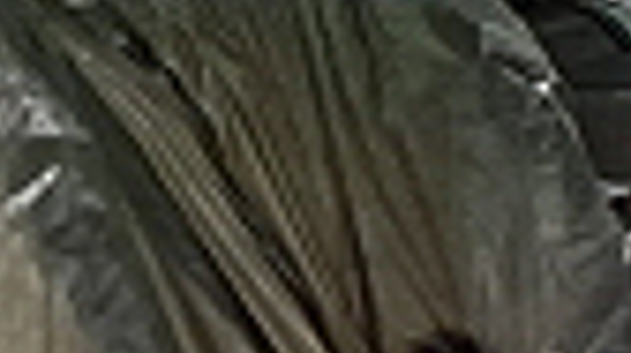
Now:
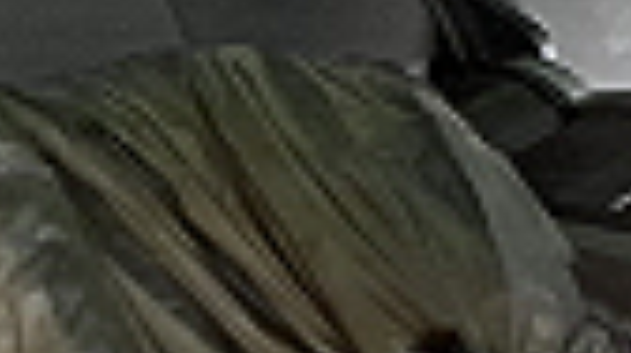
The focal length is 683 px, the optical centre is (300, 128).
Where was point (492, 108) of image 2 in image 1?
[553, 31]
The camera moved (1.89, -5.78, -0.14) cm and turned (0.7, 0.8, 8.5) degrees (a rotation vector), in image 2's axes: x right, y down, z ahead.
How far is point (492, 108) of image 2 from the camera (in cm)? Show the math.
In image 1: (553, 31)
Lens distortion: small
With the camera's turn undone = (553, 31) rotated by (-0.7, -0.8, -8.5) degrees = (525, 5)
Parallax in y = 5 - 108 = -103 px
Pixels from centre = 5 - 128 = -123 px
Depth = (focal length · move down - pixels from centre · move ahead) / parallax = (683 · (-5.78) - (-123) · (-0.14)) / (-103) = (-3947.74 - 17.22) / (-103) = -3964.96 / (-103) = 38.5 cm
